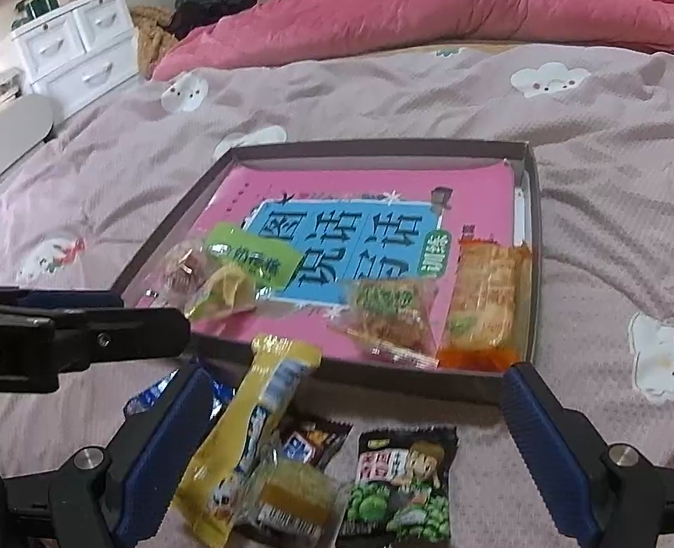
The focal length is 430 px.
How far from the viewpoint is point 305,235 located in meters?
0.347

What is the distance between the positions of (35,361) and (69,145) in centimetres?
64.4

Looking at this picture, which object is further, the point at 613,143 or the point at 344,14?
the point at 344,14

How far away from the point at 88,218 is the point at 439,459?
0.478m

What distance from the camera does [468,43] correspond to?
67.0 cm

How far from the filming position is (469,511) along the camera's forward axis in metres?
0.173

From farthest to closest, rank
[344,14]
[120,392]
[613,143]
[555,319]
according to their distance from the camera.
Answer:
[344,14] → [613,143] → [120,392] → [555,319]

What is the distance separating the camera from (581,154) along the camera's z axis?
32.5 cm

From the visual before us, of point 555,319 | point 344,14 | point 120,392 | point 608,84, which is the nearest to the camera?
point 555,319

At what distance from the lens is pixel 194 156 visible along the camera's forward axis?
0.493 meters

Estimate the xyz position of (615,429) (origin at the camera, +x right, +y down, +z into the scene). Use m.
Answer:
(0.139, 0.081, 0.173)

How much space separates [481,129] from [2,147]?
146.6cm

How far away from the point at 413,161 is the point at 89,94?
5.028ft

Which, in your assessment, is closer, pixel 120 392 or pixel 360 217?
pixel 120 392

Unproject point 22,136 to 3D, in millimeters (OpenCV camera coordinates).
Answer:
(-1088, -449, 1125)

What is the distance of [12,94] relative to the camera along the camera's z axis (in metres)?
1.141

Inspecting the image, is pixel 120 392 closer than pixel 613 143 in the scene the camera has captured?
Yes

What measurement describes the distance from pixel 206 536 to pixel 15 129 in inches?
59.54

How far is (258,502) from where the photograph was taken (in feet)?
0.538

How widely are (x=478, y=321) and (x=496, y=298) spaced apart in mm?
18

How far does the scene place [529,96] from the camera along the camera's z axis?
423 mm

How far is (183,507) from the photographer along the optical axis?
17.9cm

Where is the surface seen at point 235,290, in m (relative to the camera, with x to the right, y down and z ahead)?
(-0.069, 0.011, 0.285)
